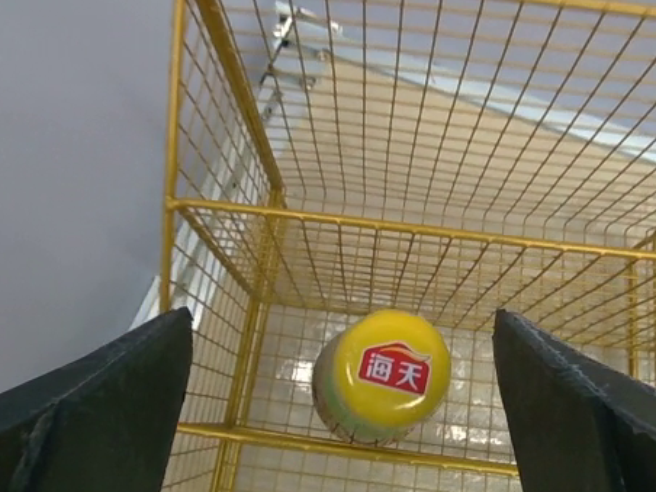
Pixel (463,408) has a depth from the camera of 0.365m.
Along the camera's viewing axis, pixel (630,102) is 0.397m out.
The straight-line distance between pixel (51,106) and pixel (630,102) is 0.378m.
Measured from the camera, the closer of pixel (243,321) and pixel (68,440) is pixel (68,440).
The depth at pixel (51,106) is 0.286m.
From the lens, pixel (475,171) is about 0.414m away.
